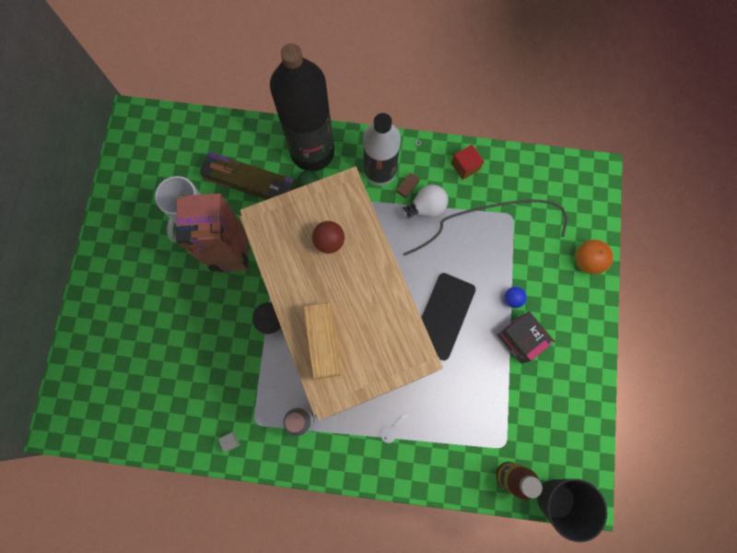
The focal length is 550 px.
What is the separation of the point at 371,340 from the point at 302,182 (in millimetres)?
431

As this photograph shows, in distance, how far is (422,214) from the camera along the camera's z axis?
101.9cm

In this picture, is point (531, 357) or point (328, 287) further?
point (531, 357)

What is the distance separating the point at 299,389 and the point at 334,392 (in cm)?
30.5

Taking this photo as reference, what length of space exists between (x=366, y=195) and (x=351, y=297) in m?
0.142

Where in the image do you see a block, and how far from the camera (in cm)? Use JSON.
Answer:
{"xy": [228, 441], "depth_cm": 93.3}

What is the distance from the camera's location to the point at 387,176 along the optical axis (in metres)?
1.027

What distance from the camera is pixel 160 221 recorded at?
1048 millimetres

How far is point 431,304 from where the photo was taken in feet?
3.294

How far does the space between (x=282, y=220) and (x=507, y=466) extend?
549 millimetres

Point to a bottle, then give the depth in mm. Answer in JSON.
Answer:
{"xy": [298, 421], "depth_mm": 875}

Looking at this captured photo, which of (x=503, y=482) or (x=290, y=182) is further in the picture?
(x=290, y=182)

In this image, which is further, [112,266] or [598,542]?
[598,542]

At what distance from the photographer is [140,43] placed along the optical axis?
72.38 inches

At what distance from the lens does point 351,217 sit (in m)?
0.741

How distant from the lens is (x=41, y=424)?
963mm

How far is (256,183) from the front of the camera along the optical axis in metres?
1.029

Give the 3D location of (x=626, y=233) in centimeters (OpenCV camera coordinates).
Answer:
(79.9, -13.2, 169.2)

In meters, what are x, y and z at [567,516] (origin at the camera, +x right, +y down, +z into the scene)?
(0.334, 0.404, 0.922)
